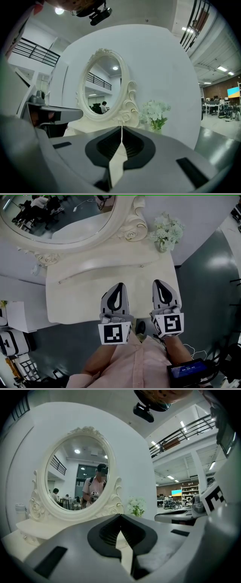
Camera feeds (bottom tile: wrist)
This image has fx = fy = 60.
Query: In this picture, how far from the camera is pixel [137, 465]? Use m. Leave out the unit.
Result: 0.522
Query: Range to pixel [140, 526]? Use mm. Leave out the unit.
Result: 62
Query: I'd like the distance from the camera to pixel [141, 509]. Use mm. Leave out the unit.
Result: 322
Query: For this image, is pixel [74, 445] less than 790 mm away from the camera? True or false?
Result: true
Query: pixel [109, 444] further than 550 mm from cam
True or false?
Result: false
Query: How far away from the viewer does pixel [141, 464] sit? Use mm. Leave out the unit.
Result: 559
